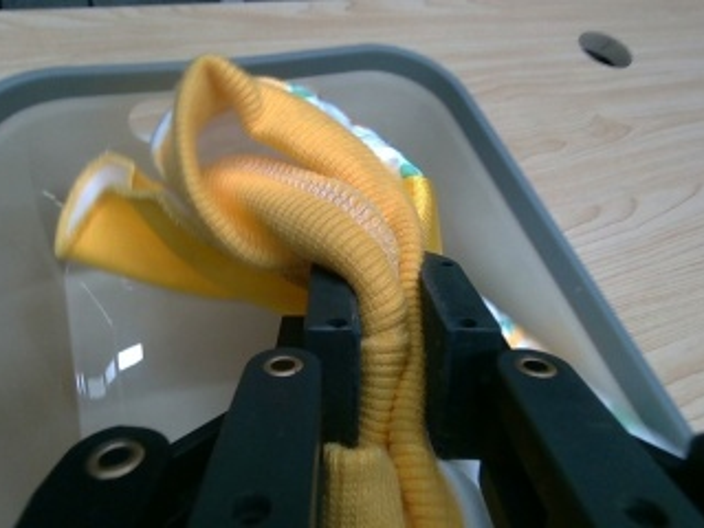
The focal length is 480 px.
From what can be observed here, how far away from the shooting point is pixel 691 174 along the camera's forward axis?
1.176 feet

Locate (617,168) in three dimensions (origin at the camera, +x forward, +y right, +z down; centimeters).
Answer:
(34.4, 18.8, -6.8)

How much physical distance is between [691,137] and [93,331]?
441 mm

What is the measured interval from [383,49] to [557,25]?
29.9 cm

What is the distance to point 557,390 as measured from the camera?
6.6cm

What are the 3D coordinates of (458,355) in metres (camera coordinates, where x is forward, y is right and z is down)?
(0.077, 0.017, 0.015)

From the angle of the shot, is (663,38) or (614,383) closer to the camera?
(614,383)

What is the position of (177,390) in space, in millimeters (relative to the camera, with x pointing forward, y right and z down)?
(215, -80, 58)

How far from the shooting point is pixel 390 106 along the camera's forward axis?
0.23 metres

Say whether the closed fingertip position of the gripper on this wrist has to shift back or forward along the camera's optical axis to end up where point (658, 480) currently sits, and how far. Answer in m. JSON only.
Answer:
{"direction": "back", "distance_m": 0.064}

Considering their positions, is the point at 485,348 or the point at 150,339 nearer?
the point at 485,348

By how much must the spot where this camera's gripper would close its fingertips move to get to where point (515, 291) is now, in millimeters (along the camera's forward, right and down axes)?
(83, 61, 4)

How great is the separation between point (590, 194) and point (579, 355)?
18.8 cm

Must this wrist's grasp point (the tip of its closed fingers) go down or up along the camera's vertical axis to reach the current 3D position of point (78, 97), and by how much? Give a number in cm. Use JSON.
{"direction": "up", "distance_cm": 7.0}

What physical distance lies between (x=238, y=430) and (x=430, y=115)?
0.20 meters

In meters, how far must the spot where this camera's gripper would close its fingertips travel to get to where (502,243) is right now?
0.10

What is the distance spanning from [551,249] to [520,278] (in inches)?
0.77

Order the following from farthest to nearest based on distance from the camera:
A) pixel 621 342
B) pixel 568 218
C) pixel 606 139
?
pixel 606 139 → pixel 568 218 → pixel 621 342

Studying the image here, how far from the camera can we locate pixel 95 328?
0.22 meters

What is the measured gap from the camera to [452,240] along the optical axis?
0.759 ft

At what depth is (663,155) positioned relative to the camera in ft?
1.19

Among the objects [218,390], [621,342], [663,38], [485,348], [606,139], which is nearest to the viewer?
[485,348]

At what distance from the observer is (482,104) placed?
0.35 metres

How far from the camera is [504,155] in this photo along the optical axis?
7.63 inches

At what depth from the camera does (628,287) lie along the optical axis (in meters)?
0.29

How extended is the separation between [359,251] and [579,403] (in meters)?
0.04

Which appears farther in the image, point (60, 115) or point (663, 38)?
point (663, 38)
